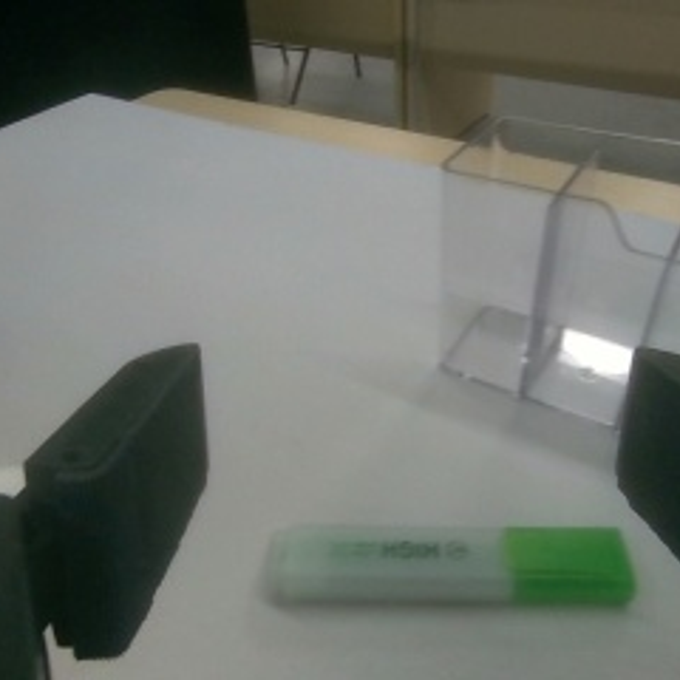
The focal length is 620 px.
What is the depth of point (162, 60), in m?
1.309
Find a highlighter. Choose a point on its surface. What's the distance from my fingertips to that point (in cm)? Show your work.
Where the fingertips would meet: at (404, 376), depth ~ 11.2 cm
Highlighter: at (451, 562), depth ~ 20.1 cm
Forward = object depth - fingertip depth = 20.1 - 11.2 = 8.9 cm
Right of the fingertips ~ 2.2 cm
Down from the fingertips ~ 6.6 cm
Straight-line distance = sqrt(forward**2 + right**2 + down**2) = sqrt(8.9**2 + 2.2**2 + 6.6**2) = 11.3 cm
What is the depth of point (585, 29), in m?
1.499
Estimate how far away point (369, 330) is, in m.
0.318
